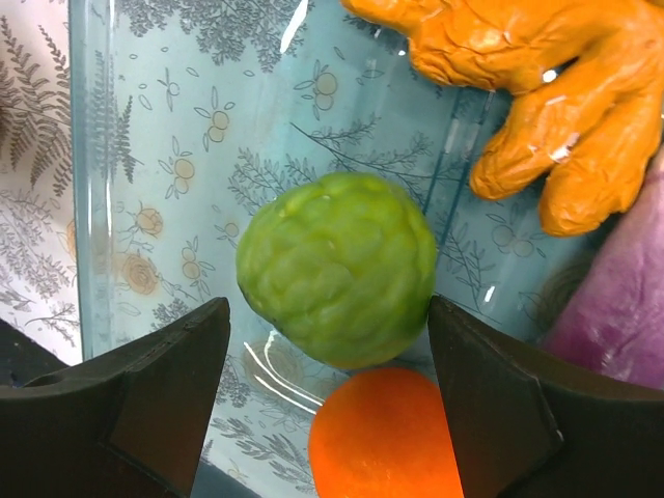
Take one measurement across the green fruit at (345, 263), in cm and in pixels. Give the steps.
Physical size ≈ 7.2 cm
Endpoints: (286, 336), (405, 192)
Size in the image = √((405 − 286)² + (336 − 192)²) = 187 px
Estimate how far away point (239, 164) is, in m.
0.214
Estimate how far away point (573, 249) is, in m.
0.173
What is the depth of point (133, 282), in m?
0.266
